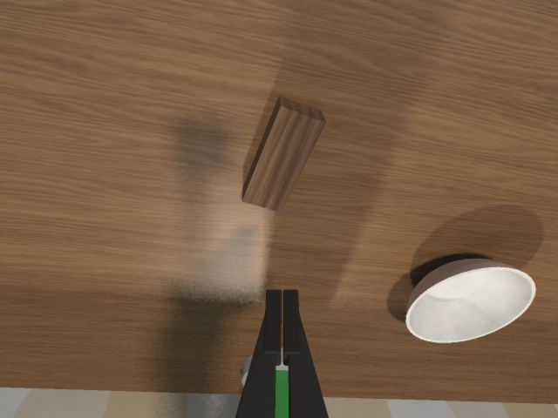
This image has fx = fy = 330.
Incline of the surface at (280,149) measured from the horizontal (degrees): 0
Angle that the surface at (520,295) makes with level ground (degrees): 65
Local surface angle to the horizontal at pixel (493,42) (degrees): 0
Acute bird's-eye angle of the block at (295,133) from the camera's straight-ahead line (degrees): 26
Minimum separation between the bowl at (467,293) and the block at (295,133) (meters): 0.147
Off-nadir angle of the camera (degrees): 38
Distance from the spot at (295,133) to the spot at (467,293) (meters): 0.264
